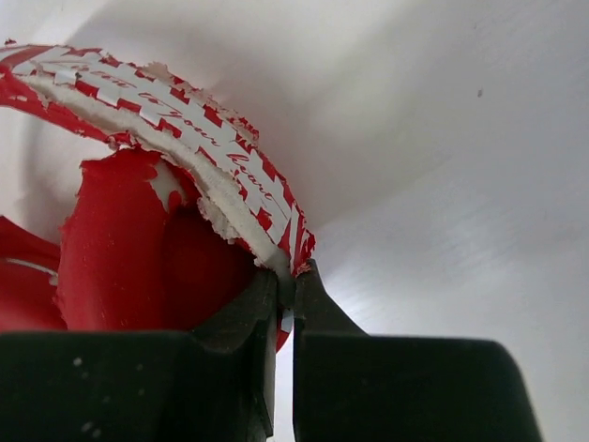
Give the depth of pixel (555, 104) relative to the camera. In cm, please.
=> 13.0 centimetres
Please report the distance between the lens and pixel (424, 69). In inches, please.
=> 5.2 inches
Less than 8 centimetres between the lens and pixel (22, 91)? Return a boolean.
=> false
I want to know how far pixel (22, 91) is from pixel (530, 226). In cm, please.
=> 18.0 centimetres
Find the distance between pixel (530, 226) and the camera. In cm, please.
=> 14.7 centimetres
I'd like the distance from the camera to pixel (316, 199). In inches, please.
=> 6.2 inches
